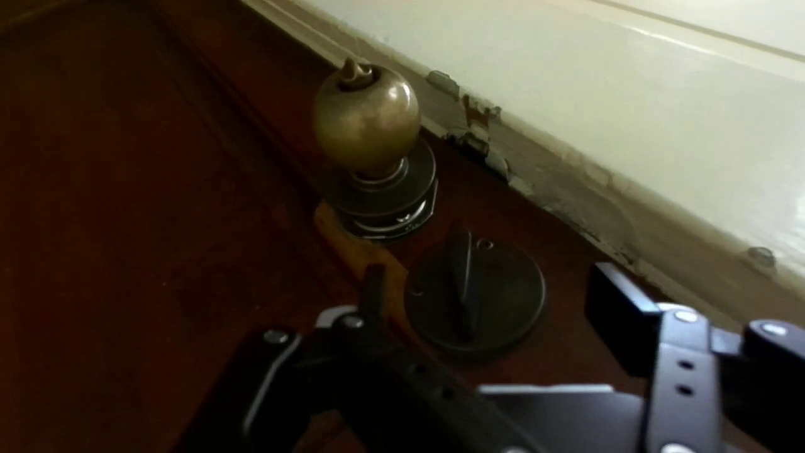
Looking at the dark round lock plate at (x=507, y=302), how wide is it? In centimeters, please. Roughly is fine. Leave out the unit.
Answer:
6
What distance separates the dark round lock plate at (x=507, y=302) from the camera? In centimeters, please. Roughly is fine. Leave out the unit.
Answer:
20
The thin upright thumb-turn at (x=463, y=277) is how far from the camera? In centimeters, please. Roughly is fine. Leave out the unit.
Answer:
19
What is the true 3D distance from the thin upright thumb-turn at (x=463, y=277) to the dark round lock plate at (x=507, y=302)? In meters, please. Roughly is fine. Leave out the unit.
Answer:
0.03
